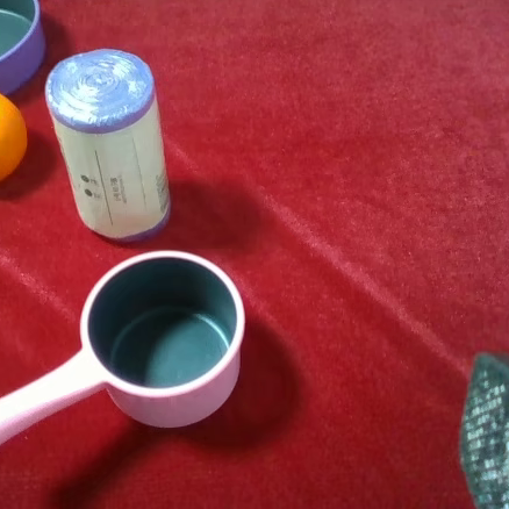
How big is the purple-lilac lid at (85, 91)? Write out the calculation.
True size ~ 6.2 cm
Edge pixels: (45, 91), (153, 91)
Size in the image = 153 - 45 = 108 px
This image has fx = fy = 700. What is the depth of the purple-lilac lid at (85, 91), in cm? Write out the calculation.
Depth = focal length * true size / size in the image = 700 * 6.2 / 108 = 40.2 cm
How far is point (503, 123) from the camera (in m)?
0.507
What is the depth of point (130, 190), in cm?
42.6
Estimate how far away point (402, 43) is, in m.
0.569
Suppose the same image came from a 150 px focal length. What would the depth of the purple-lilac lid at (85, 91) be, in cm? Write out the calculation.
Depth = focal length * true size / size in the image = 150 * 6.2 / 108 = 8.6 cm
